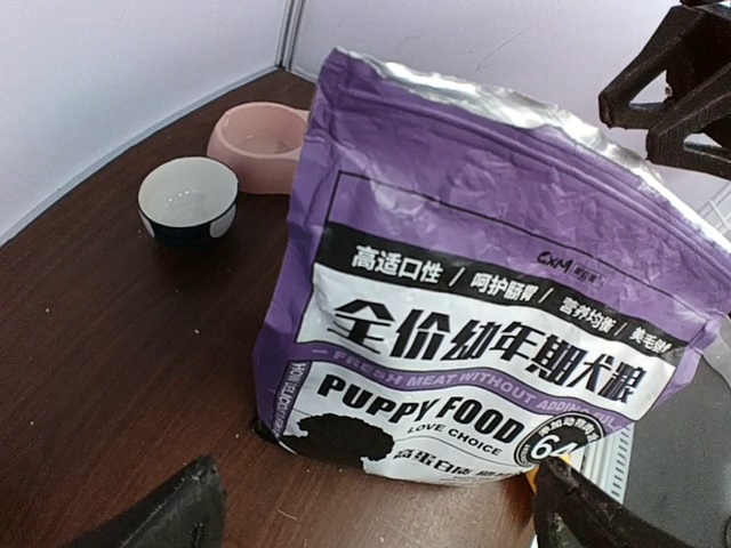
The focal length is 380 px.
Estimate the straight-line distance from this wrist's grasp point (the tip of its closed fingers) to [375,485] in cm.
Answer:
26.5

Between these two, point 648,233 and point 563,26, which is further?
point 563,26

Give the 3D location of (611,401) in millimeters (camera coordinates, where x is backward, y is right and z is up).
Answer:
(-201, 147, -71)

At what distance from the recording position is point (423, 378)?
0.614 feet

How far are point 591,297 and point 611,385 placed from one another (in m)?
0.077

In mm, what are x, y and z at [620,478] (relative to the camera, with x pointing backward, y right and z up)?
(-388, 320, -251)

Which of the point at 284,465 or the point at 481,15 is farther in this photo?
the point at 481,15

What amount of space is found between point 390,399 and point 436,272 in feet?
0.275

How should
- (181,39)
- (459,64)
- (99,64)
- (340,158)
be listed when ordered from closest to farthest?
(340,158) → (99,64) → (181,39) → (459,64)

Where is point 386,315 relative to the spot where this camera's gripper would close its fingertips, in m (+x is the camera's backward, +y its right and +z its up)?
(-0.067, 0.004, 0.041)

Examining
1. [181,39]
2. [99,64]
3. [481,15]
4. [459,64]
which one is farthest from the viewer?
[459,64]

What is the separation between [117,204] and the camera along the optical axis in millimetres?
406

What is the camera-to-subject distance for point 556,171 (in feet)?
0.403

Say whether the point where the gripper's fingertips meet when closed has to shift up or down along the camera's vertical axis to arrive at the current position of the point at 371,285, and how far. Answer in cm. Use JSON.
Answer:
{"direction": "up", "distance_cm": 5.3}

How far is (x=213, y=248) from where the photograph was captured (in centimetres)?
41.5

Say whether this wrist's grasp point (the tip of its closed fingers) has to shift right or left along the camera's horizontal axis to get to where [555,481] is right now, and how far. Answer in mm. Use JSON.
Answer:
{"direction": "right", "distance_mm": 45}

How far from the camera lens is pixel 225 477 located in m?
0.290

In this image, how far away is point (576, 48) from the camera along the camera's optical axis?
1.586 feet

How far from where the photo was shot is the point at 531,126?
0.114m

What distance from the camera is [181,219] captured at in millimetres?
403

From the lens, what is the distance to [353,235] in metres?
0.138

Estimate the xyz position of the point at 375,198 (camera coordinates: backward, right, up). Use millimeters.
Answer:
(-130, 0, 30)

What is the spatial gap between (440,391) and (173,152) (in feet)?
1.636

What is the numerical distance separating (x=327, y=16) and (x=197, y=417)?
72.1cm

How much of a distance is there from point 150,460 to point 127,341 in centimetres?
12.0

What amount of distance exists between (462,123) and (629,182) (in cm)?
7.3

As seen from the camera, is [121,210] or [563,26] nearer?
[121,210]
